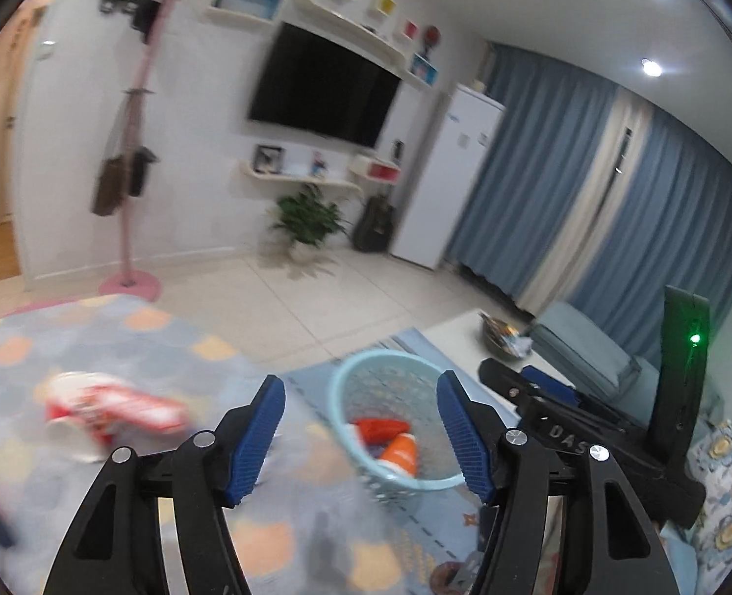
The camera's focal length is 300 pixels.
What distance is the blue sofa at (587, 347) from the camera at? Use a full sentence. In this image, the depth of the blue sofa at (587, 347) is roughly 4.9 feet.
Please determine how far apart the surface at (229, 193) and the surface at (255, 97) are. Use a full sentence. As the crow flies, the surface at (229, 193) to the surface at (255, 97) is 1.9 feet.
